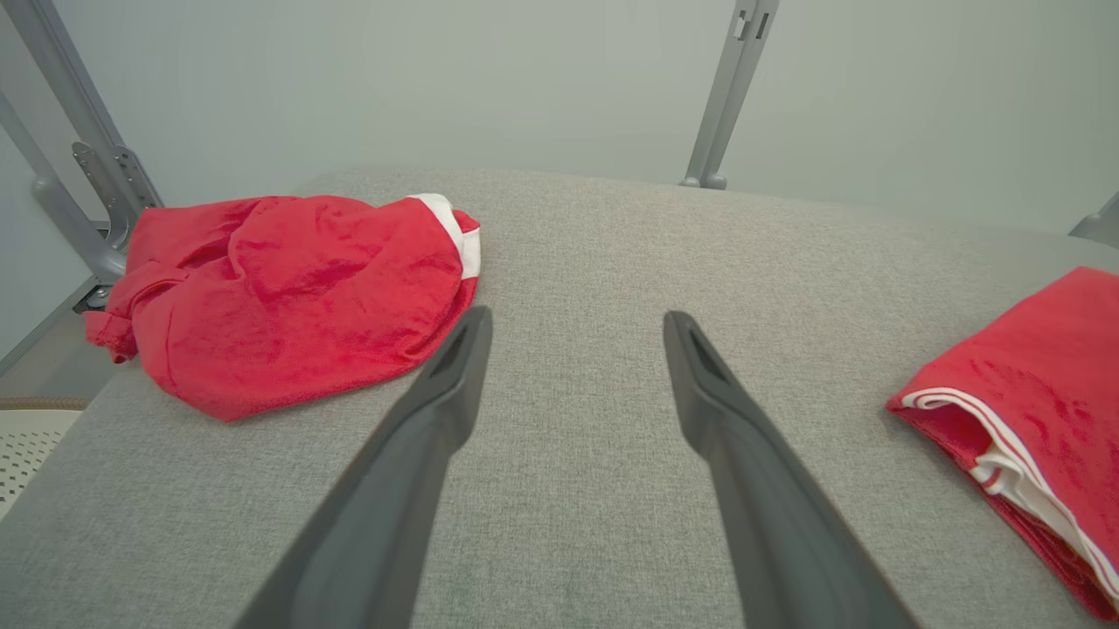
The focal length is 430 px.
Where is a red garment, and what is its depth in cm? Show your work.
Pixel: (289, 295)
Edge pixels: (87, 325), (476, 287)
Apparent span = sqrt((476 - 87)^2 + (325 - 287)^2) = 391 px
Real span ≈ 23.1 cm
Distance = focal length * real span / apparent span = 430 * 23.1 / 391 = 25.4 cm
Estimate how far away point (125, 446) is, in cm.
21.1
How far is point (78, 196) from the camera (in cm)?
63.7
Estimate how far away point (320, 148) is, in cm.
68.3
